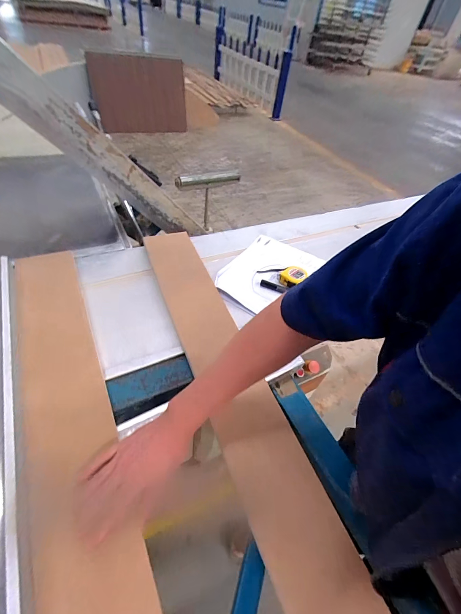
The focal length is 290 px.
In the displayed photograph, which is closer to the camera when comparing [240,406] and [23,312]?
[240,406]

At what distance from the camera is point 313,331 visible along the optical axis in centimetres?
35.7

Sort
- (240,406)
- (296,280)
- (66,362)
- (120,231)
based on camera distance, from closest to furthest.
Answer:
1. (240,406)
2. (66,362)
3. (296,280)
4. (120,231)

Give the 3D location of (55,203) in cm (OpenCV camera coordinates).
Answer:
(-70.6, -41.7, 116.3)

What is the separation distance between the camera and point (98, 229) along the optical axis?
1.30m

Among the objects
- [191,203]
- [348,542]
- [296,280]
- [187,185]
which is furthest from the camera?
[191,203]

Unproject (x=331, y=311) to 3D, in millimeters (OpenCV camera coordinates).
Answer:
(109, 5, 312)

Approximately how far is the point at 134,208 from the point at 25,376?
56.4 cm

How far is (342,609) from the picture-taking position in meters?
0.34

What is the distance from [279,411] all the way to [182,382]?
0.18 m

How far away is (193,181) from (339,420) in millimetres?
1264

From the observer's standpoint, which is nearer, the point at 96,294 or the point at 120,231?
the point at 96,294

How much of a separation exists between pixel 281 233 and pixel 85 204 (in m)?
0.85

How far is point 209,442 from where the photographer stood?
41.2cm

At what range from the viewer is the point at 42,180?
3.679ft

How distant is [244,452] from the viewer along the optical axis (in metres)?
0.45

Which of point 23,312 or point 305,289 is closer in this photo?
point 305,289

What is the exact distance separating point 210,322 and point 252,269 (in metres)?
0.21

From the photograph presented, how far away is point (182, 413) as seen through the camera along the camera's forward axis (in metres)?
0.41

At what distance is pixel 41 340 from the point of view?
55.8cm

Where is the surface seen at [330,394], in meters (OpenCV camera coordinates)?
(0.544, 0.475, 1.575)

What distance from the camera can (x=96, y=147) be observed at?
2.317ft

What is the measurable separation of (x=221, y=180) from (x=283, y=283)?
68.6cm
